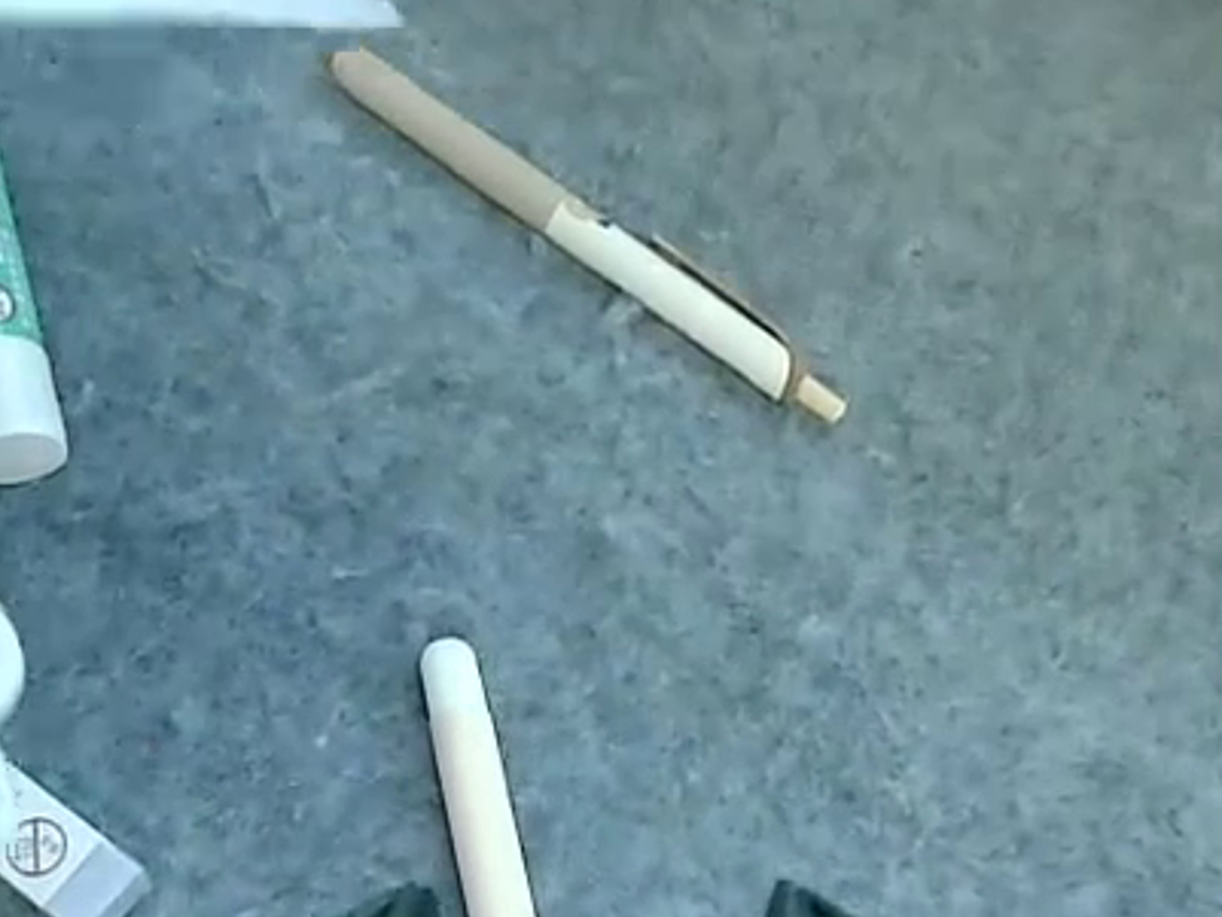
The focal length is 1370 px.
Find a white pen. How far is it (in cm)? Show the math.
Position in the image: (638, 266)
Edge pixels: (338, 53), (844, 410)
Span in pixels = sqrt((844 - 338)^2 + (410 - 53)^2) = 619 px
Actual span ≈ 13.7 cm
Depth = focal length * actual span / span in pixels = 1370 * 13.7 / 619 = 30.3 cm
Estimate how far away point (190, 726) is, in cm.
25.3
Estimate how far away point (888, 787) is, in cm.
27.3
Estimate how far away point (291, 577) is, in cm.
26.6
